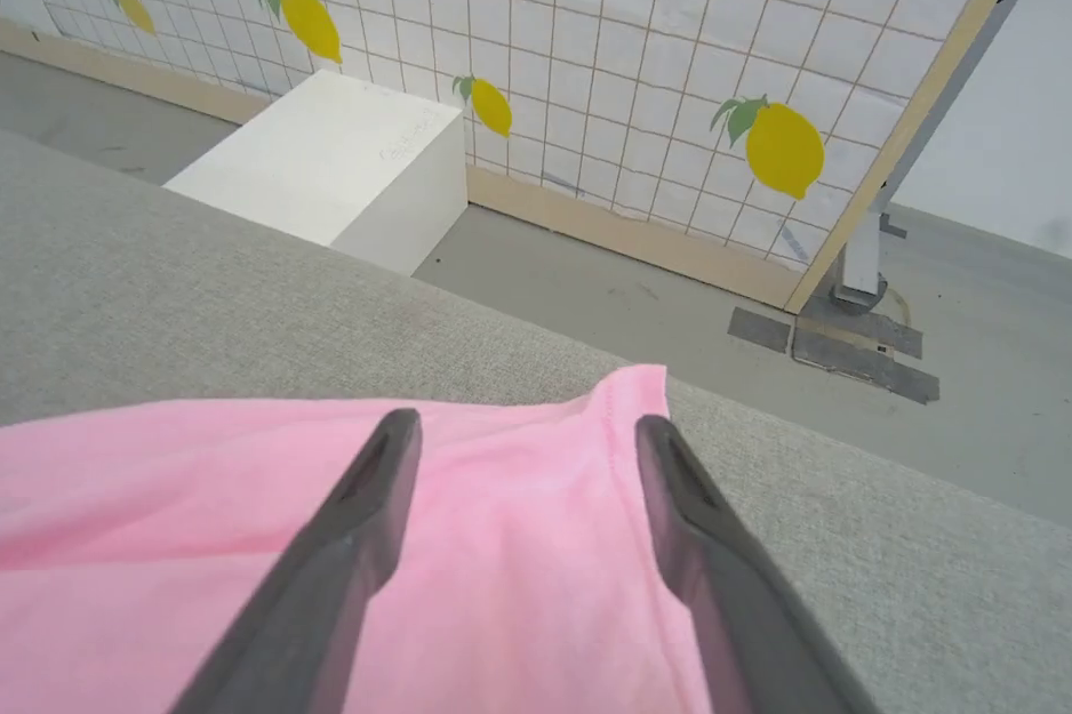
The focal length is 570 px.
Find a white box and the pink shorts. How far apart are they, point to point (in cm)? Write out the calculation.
White box: pixel (335, 161), depth: about 63.7 cm
Pink shorts: pixel (5, 560), depth: about 15.7 cm
Gap across the image: about 30.1 cm
Depth gap = 63.7 - 15.7 = 48.0 cm
Distance = sqrt(gap across the image^2 + depth gap^2) = sqrt(30.1^2 + 48.0^2) = 56.7 cm
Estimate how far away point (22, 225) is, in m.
0.256
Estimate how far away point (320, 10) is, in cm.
68.2
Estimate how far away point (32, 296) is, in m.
0.226
